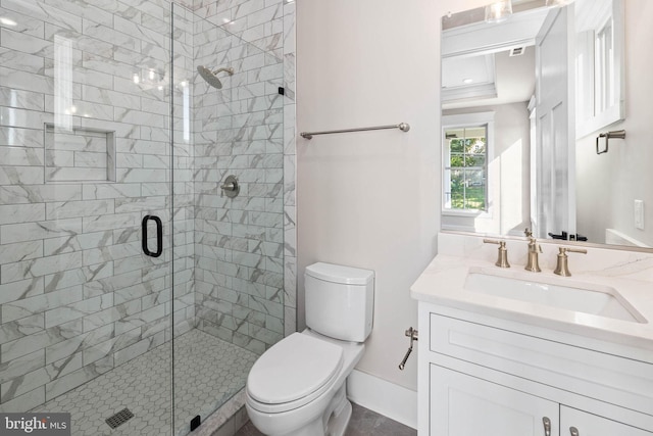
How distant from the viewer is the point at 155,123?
1988 millimetres

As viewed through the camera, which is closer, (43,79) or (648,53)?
(648,53)

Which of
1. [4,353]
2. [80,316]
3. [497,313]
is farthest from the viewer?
[80,316]

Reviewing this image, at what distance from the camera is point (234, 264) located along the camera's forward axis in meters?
1.98

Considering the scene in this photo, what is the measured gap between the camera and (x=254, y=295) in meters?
1.97

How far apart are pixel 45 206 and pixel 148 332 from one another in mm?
929

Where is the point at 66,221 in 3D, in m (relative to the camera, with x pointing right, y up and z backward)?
(-1.34, -0.02, -1.59)

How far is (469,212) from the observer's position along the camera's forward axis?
1.40 meters

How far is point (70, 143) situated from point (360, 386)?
2015 millimetres

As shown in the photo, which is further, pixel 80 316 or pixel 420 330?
pixel 80 316

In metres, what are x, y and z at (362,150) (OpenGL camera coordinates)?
(0.19, 0.36, -1.63)

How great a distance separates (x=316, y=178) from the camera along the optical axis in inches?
71.1

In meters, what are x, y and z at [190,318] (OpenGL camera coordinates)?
(-0.86, -0.63, -1.94)

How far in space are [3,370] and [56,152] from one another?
1.01 meters

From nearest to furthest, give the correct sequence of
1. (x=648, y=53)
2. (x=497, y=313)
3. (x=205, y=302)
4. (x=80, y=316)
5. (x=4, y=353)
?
(x=497, y=313), (x=648, y=53), (x=4, y=353), (x=80, y=316), (x=205, y=302)

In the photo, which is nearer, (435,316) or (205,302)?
(435,316)

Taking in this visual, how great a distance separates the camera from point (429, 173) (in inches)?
57.7

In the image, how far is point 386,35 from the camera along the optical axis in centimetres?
153

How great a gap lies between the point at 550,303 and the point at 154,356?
2085 mm

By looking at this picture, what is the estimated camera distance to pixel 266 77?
6.18 feet

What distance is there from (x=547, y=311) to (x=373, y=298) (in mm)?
918

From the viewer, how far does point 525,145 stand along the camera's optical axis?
1.28 meters

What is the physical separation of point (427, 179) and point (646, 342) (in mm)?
950
